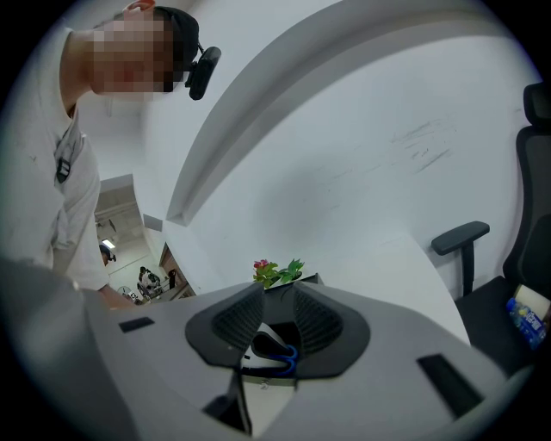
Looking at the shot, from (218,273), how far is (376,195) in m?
1.203

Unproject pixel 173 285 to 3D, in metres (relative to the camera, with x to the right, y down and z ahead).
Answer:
(-2.131, 1.371, 2.099)

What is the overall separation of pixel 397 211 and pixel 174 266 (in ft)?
10.948

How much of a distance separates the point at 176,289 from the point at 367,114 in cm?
229.2

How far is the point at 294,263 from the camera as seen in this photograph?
1.487 ft

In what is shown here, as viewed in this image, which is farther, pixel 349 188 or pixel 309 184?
pixel 309 184

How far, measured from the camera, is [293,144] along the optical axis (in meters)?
0.413

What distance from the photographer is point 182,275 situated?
2.106m

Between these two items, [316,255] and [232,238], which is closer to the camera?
[316,255]

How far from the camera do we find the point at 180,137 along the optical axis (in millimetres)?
481

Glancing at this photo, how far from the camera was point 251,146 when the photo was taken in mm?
491

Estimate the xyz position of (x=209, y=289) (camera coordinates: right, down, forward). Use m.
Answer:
(-0.597, 0.629, 1.001)

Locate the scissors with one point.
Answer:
(294, 356)

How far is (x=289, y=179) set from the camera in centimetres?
46.5

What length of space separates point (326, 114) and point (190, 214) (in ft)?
3.522

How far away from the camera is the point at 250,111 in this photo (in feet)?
1.430

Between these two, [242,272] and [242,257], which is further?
[242,272]

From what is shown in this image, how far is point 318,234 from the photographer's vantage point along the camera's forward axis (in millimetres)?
480
